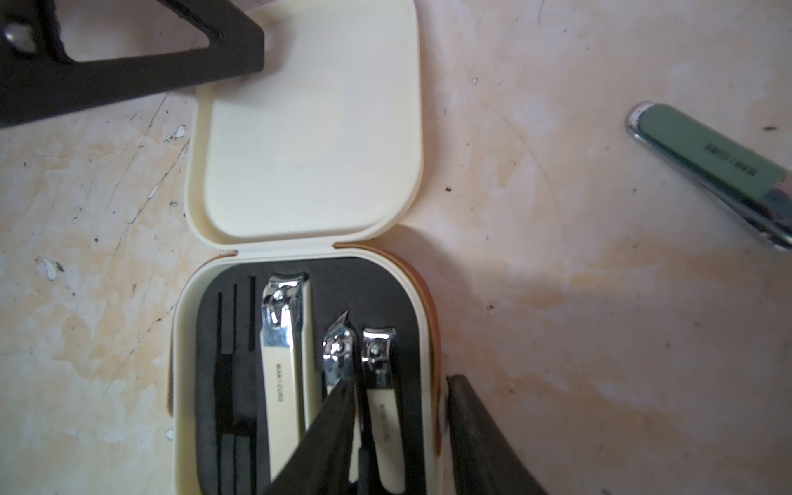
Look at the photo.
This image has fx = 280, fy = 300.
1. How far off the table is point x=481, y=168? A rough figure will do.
0 cm
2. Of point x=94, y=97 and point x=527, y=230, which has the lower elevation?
point x=527, y=230
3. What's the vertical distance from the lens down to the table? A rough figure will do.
11 cm
